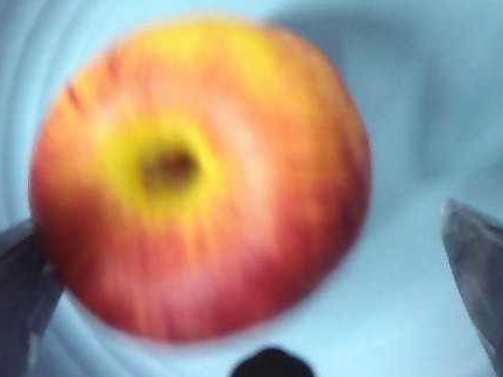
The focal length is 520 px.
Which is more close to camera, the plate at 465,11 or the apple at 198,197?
the apple

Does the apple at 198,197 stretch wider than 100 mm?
nope

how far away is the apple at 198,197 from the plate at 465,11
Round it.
4 in

